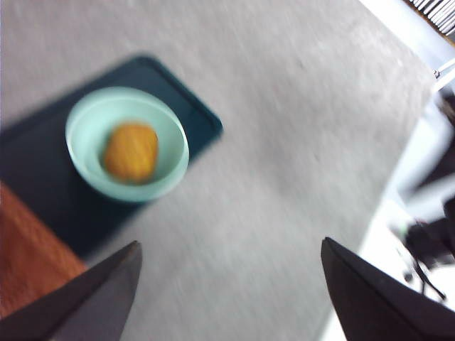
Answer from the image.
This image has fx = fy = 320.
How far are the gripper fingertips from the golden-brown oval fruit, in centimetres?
25.6
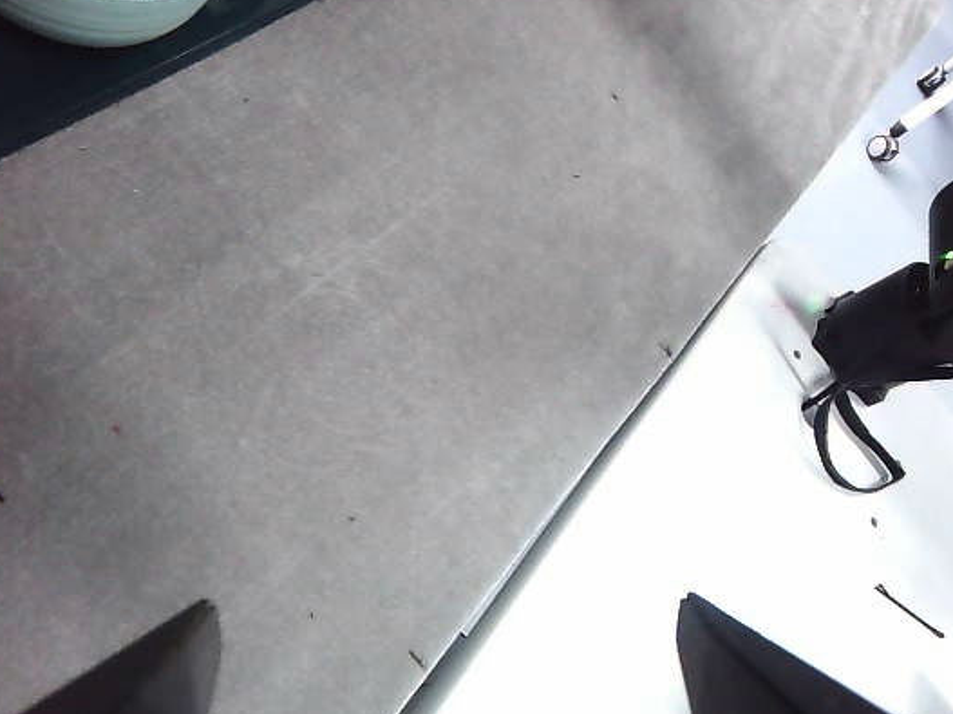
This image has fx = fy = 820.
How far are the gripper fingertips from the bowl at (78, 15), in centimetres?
27.6
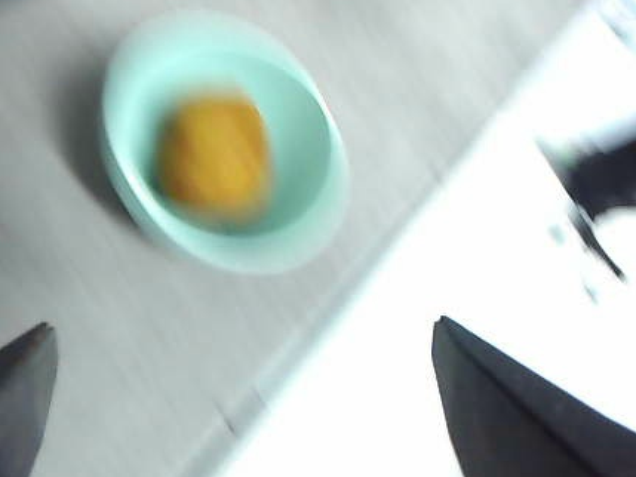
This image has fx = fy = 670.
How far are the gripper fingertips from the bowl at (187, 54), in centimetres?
25.2
